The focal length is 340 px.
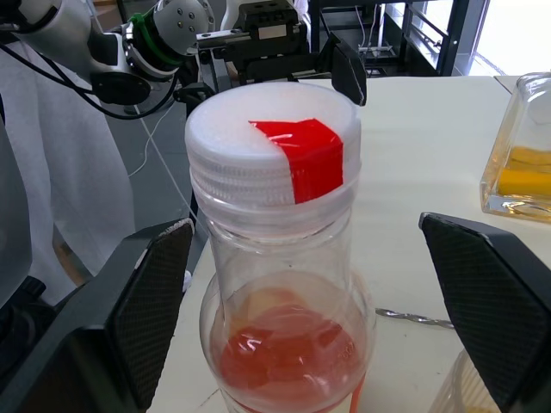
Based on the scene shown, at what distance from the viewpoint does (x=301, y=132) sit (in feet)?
0.220

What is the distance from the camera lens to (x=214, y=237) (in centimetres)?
9.0

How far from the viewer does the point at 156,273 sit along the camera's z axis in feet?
0.234

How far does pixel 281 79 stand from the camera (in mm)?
262

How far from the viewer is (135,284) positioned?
63 mm

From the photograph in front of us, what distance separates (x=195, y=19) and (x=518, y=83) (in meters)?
0.289

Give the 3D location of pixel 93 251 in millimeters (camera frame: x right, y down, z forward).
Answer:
(-497, 134, 910)

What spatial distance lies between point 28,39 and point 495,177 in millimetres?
451

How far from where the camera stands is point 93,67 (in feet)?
1.148

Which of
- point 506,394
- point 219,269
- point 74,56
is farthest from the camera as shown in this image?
point 74,56

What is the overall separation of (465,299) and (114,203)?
3.024ft

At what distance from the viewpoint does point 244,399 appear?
0.104 metres

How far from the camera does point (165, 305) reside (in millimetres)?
75

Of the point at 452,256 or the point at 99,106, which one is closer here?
the point at 452,256

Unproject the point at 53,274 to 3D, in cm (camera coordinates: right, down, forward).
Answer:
(-50.1, 16.3, 75.1)

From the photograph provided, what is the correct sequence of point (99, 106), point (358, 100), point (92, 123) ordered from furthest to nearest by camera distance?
point (92, 123)
point (99, 106)
point (358, 100)

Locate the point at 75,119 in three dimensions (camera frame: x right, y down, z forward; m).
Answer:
(-0.456, -0.188, 0.759)

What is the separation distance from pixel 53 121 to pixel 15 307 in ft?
1.670

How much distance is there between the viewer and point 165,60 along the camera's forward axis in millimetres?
350

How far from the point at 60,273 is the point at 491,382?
35.40 inches

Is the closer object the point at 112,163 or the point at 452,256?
the point at 452,256

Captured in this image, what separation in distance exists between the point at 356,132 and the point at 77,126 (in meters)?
0.857

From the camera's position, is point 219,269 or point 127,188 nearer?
point 219,269
